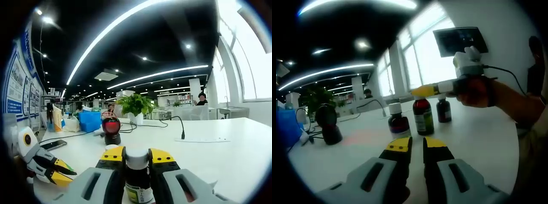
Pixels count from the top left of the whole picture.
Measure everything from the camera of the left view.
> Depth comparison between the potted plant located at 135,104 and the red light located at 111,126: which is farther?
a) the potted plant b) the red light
a
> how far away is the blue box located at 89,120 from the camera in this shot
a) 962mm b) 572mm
b
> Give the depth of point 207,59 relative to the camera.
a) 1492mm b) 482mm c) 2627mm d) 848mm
c
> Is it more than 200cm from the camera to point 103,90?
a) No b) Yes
b
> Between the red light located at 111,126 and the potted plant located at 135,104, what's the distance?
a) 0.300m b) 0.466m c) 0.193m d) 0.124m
b
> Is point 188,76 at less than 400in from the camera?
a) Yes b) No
a
